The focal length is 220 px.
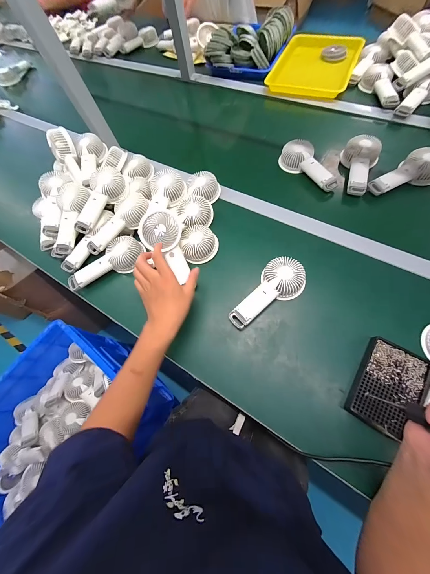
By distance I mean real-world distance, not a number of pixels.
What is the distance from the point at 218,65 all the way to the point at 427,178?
0.756 meters

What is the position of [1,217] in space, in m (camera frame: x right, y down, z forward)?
(-0.920, -0.300, 0.958)

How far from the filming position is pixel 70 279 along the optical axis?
518 mm

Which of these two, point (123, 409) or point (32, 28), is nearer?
point (123, 409)

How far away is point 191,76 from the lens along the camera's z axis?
0.791m

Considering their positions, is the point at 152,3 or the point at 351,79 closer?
the point at 351,79

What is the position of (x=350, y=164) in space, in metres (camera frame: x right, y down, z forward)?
(0.342, -0.310, 0.541)

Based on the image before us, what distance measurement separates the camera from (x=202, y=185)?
1.800ft

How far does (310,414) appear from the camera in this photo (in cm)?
39.1

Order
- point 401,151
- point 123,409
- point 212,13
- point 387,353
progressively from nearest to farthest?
1. point 123,409
2. point 387,353
3. point 401,151
4. point 212,13

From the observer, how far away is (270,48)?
2.338 ft

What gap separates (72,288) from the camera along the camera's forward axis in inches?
20.21

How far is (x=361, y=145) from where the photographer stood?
0.524 meters

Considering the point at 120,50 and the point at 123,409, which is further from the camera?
the point at 120,50

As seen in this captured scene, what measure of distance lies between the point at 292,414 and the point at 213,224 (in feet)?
1.441

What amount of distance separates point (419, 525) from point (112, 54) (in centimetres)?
158.8

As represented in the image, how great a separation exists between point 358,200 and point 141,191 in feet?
1.780

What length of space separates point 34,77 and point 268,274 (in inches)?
58.53

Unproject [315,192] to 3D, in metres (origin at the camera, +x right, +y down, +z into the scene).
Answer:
(0.262, -0.246, 0.562)

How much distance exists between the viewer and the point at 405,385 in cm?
36.2

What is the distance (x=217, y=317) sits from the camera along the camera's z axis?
468 mm

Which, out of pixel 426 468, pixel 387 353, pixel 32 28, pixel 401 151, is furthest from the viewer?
pixel 401 151

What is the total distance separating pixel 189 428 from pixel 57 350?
1.997 ft
